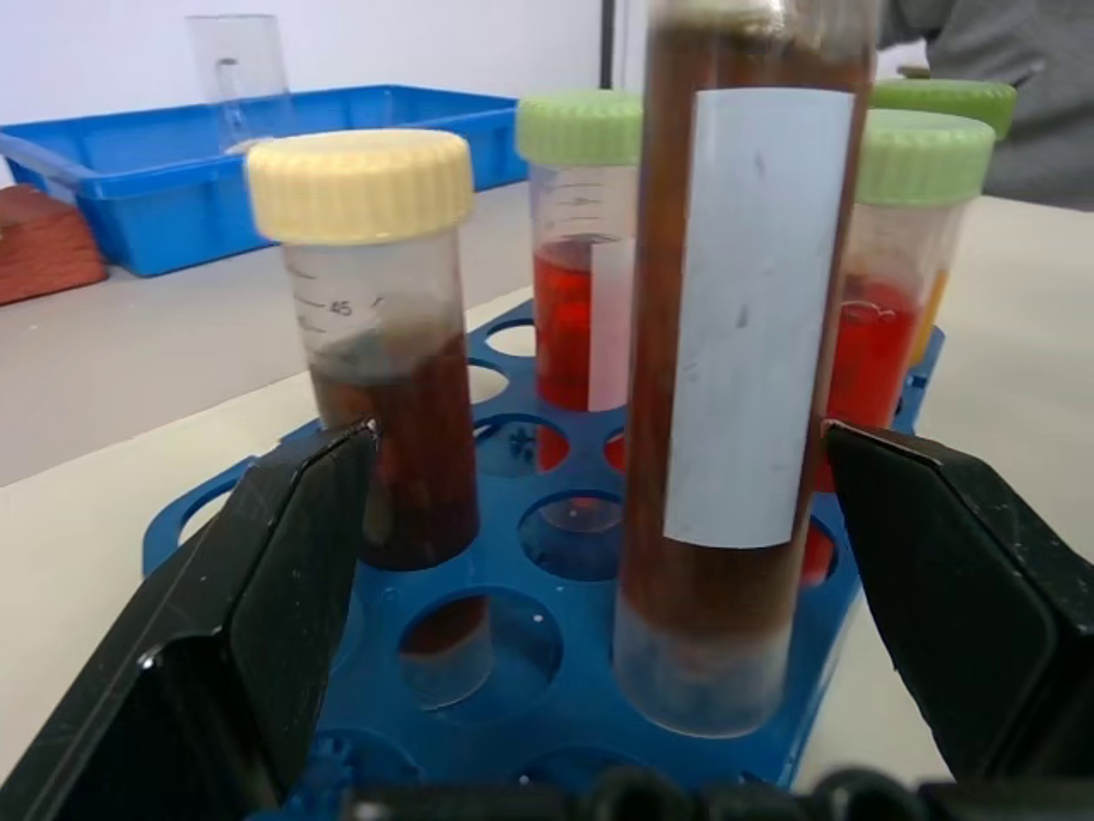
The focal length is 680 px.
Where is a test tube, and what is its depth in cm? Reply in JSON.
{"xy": [758, 86], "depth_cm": 7.0}
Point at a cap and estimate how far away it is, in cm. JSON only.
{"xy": [378, 187], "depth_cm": 9.7}
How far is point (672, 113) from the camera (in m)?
0.076
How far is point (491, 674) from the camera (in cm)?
13.1
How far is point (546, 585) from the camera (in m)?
0.127
